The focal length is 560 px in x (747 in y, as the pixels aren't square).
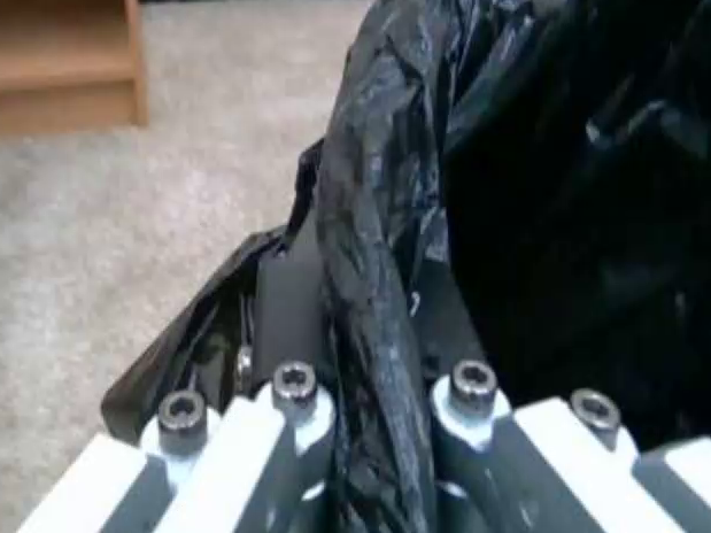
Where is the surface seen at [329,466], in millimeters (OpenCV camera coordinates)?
(-5, 25, 93)

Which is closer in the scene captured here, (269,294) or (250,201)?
(269,294)

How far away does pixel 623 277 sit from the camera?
22.0 centimetres

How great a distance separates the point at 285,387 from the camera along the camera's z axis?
93 mm

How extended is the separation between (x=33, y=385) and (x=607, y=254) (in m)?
0.473

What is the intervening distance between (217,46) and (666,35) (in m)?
0.905

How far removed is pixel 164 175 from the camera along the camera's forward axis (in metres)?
0.710

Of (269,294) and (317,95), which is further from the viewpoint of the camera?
(317,95)

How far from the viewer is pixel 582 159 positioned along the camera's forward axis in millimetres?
195

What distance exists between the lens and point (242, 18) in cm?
106.6

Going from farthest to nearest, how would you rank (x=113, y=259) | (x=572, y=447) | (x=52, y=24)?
(x=52, y=24)
(x=113, y=259)
(x=572, y=447)

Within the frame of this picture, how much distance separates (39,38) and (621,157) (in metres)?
0.828

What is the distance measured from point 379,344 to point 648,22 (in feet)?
0.427

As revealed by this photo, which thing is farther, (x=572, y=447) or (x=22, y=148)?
(x=22, y=148)

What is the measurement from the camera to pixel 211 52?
37.88 inches

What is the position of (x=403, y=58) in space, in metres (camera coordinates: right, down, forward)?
(0.010, -0.033, 0.119)

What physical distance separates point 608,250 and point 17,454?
449 mm

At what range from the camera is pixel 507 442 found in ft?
0.281

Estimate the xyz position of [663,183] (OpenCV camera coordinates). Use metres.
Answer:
(0.106, -0.022, 0.204)

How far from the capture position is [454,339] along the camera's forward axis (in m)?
0.105

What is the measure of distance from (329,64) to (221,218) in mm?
397

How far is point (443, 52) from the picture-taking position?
12.4 cm

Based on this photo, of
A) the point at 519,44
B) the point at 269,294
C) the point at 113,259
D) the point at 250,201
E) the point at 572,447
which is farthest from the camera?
the point at 250,201
